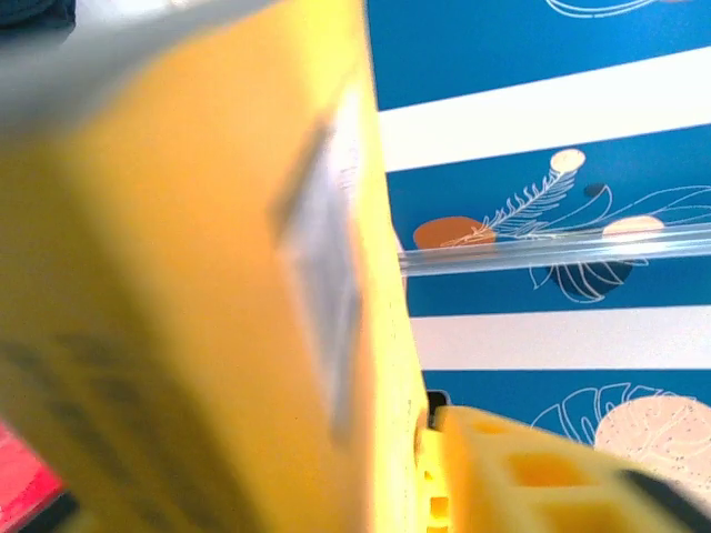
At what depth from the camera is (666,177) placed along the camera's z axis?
682 mm

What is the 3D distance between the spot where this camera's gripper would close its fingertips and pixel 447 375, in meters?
0.77

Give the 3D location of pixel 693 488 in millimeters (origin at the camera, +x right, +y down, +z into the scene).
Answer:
(496, 326, 636)

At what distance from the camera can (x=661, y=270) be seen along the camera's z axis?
794mm

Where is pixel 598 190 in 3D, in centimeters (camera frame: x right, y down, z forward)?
(40.3, -12.6, 72.2)

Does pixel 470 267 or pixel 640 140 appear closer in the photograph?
pixel 640 140

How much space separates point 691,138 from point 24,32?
75.8cm

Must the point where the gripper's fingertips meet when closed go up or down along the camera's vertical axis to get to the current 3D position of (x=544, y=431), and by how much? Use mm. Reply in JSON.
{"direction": "down", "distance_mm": 244}

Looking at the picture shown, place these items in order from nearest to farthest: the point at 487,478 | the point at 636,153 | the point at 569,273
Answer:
1. the point at 487,478
2. the point at 636,153
3. the point at 569,273

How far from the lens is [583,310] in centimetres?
80.7

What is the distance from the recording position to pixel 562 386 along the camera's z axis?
0.76 meters

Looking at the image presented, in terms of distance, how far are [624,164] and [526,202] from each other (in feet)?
0.52

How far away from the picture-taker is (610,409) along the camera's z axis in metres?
0.72

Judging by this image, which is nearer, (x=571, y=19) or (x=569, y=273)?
(x=571, y=19)

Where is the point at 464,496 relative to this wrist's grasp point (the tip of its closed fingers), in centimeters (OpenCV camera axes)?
(1.7, 0.4, -2.1)

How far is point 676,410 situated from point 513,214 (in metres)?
0.41

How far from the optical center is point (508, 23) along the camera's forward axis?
49.6 centimetres

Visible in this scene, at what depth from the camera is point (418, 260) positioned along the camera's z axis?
942 millimetres

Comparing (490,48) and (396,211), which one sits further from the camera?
(396,211)

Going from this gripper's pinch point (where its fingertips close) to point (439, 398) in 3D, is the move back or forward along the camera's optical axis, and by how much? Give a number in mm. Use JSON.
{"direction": "forward", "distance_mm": 214}

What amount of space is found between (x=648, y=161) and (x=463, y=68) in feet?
1.10

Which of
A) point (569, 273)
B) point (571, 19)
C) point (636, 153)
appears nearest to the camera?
point (571, 19)

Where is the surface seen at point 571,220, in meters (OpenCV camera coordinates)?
(0.397, -0.084, 0.801)

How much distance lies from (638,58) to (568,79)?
0.08 metres

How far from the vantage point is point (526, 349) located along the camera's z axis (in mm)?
806

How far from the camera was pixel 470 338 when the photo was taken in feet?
2.78

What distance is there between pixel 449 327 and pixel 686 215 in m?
0.46
